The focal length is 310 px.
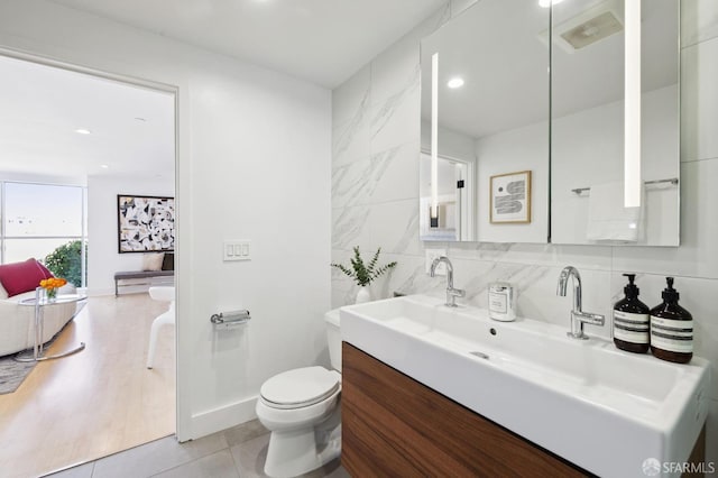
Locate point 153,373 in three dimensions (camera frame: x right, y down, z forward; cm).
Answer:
(-184, 120, 278)

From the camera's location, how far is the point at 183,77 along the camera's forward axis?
183 cm

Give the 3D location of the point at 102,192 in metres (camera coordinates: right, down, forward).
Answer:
(-5.06, -0.92, 6.16)

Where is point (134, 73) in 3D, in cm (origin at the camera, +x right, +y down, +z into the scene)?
(-122, -90, 169)

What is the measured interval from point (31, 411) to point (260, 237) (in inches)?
79.0

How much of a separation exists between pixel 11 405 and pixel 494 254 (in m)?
3.37

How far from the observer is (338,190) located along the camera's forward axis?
2.35 metres

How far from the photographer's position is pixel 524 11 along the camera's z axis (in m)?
1.24

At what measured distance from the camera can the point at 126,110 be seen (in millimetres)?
2871

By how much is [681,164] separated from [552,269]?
0.47 m

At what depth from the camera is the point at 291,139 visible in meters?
2.23

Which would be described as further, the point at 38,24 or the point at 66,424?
the point at 66,424

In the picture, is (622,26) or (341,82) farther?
(341,82)

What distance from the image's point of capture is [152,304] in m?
5.32

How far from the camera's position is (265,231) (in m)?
2.14

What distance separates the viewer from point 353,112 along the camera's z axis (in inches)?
85.8

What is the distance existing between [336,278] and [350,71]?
1487 millimetres

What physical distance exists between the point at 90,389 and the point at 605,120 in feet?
11.9

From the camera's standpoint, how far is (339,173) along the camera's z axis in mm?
2336

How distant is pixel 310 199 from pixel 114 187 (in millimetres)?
6064

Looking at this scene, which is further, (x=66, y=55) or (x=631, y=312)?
(x=66, y=55)

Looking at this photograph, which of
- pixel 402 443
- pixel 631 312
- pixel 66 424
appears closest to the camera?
pixel 631 312

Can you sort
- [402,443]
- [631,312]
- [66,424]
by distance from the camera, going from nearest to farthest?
1. [631,312]
2. [402,443]
3. [66,424]
